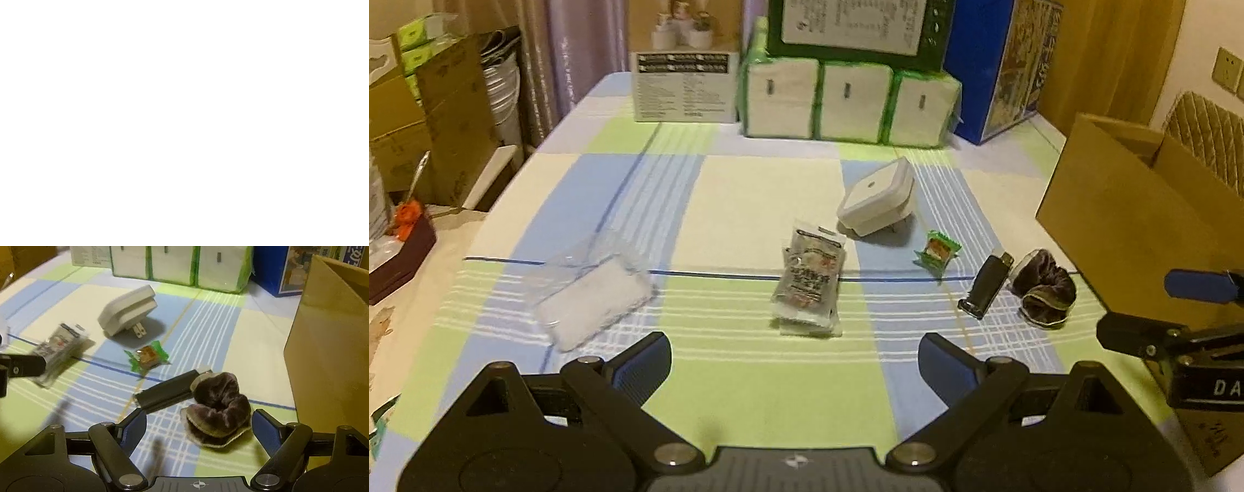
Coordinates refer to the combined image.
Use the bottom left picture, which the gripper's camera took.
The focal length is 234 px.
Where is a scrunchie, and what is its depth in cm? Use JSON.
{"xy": [220, 415], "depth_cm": 17.0}
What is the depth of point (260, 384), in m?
0.237
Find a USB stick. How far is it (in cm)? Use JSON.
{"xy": [168, 390], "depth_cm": 21.4}
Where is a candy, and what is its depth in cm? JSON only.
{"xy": [147, 357], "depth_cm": 23.6}
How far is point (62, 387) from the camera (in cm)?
21.2
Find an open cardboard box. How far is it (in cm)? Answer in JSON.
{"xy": [364, 360], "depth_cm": 10.8}
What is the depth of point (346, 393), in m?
0.125
